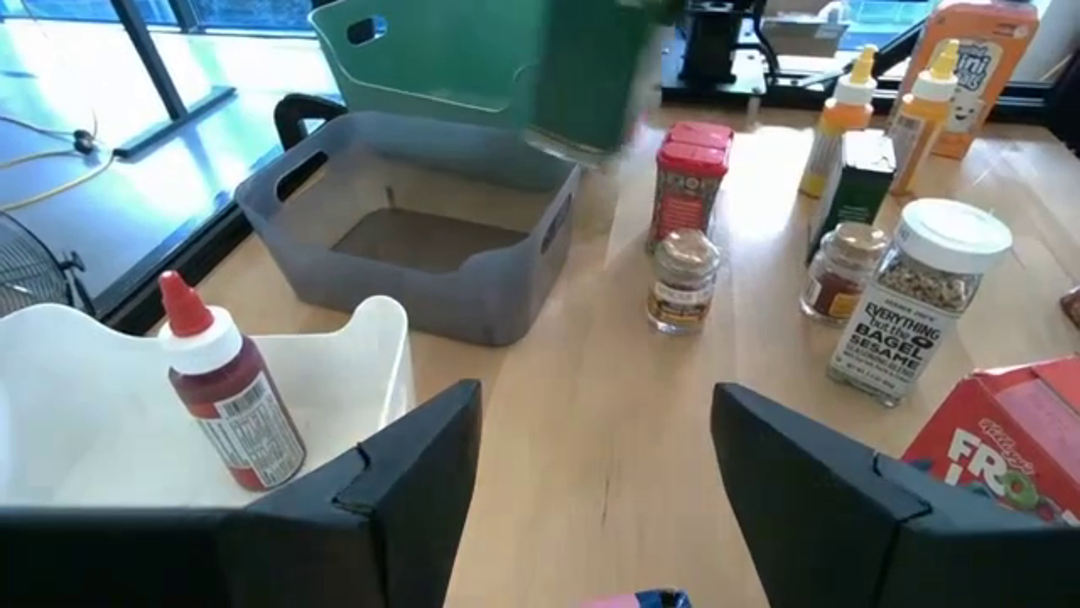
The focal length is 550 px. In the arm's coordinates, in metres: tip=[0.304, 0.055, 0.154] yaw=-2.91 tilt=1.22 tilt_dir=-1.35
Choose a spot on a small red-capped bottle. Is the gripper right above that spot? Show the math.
Small red-capped bottle: at (220, 377)
Spot straight below the gripper: below the picture
Gap right in the picture ≈ -0.144 m
Gap up in the picture ≈ 0.082 m
Picture right, in the arm's axes = (cos(yaw), sin(yaw)) = (cos(-2.91), sin(-2.91)) = (-0.973, -0.230)
Picture up, in the arm's axes = (-sin(yaw), cos(yaw)) = (0.230, -0.973)
Move = gap right × picture right + gap up × picture up = -0.144 × (-0.973, -0.230) + 0.082 × (0.230, -0.973) = (0.159, -0.047) m
Goal = tip + move = (0.304, 0.055) + (0.159, -0.047) = (0.463, 0.008) m
Length of the move = √(0.159² + (-0.047)²) = 0.166 m
Lined up (within 0.02 m)? 0.166 ≥ 0.02, so no
